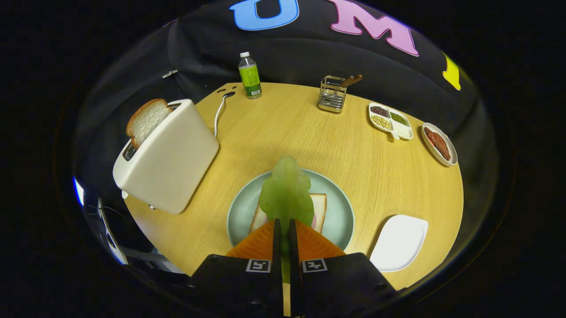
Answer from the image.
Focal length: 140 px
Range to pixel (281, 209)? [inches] ~5.8 inches.
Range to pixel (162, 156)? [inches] ~6.5 inches.
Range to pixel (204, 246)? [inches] ~7.8 inches.
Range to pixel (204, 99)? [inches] ~22.6 inches.
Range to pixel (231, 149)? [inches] ~13.2 inches.
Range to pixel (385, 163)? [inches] ~11.4 inches.
